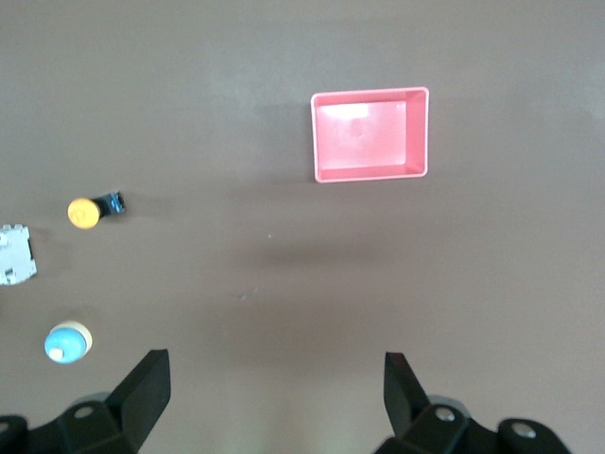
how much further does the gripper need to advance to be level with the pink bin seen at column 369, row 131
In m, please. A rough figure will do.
0.37 metres

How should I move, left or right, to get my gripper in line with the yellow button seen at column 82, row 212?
Left

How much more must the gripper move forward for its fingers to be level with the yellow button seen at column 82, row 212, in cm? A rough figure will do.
31 centimetres

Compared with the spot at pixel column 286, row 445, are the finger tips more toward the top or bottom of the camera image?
Top

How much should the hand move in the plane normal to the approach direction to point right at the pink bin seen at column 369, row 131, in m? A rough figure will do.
Right 0.11 metres, up 0.15 metres

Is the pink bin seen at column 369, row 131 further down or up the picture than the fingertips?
Up

